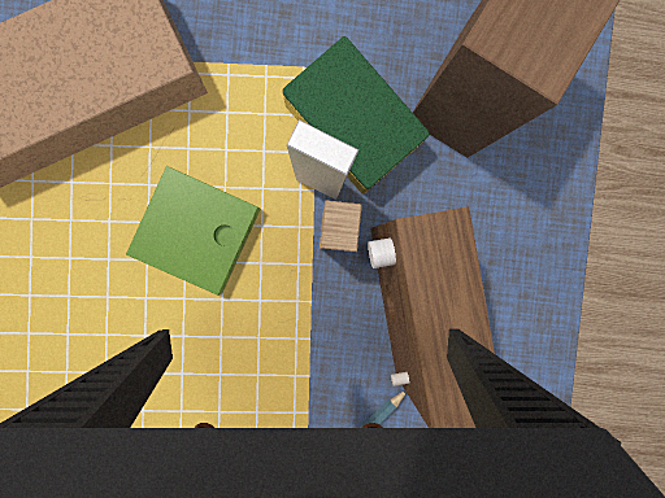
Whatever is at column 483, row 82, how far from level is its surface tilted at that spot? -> 90°.
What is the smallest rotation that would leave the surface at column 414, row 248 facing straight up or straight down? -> 0°.
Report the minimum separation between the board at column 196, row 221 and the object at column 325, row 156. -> 0.04 m.
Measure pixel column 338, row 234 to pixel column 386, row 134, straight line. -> 0.10 m.
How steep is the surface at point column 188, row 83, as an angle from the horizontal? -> 90°.
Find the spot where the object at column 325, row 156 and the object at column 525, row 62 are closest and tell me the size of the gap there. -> 0.07 m.
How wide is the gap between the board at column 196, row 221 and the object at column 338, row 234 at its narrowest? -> 0.05 m.
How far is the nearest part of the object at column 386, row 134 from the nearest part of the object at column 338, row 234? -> 0.02 m.
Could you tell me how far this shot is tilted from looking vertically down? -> 2°.
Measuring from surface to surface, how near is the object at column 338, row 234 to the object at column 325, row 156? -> 0.01 m.
